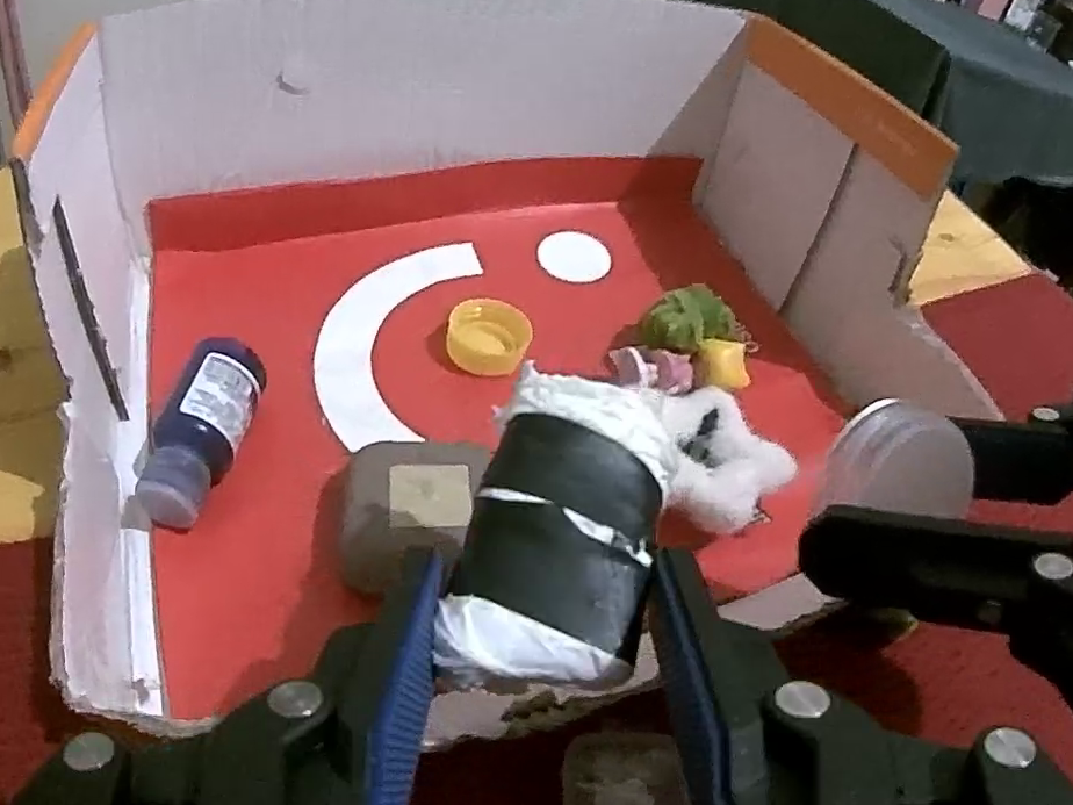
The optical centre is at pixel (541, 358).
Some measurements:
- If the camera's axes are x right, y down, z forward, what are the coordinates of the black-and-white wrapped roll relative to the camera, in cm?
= [0.2, 2.3, 11.1]
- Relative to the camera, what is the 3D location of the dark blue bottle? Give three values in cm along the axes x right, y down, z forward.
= [-9.6, 1.2, 18.5]
